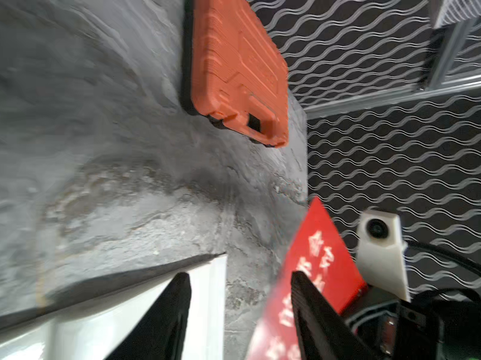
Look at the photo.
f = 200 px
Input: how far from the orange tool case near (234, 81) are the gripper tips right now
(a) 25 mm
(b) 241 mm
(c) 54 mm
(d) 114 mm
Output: (b)
